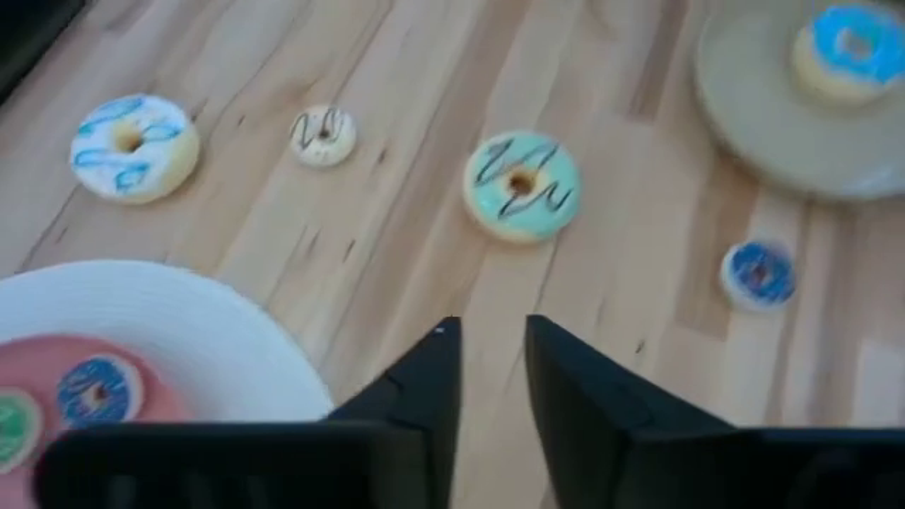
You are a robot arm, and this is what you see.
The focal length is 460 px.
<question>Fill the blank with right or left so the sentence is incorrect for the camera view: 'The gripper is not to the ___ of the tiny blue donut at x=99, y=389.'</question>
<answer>Right</answer>
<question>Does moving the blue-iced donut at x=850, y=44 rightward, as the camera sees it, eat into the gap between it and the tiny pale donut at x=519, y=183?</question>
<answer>No</answer>
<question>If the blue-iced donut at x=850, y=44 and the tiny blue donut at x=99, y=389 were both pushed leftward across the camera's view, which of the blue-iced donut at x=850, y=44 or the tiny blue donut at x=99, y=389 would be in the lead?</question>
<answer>The tiny blue donut</answer>
